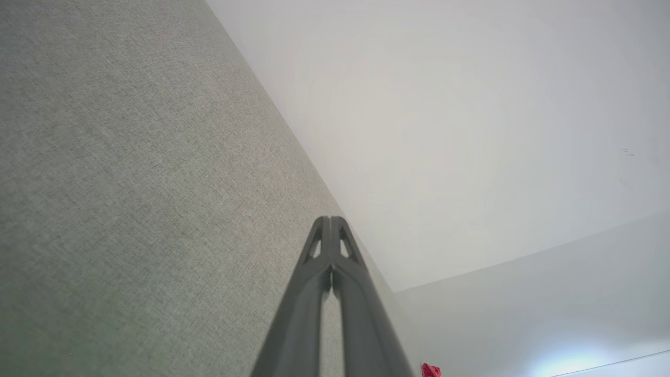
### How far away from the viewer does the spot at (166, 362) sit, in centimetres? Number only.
13.5

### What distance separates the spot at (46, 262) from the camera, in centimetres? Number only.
10.8

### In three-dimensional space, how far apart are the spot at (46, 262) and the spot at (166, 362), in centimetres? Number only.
7.6

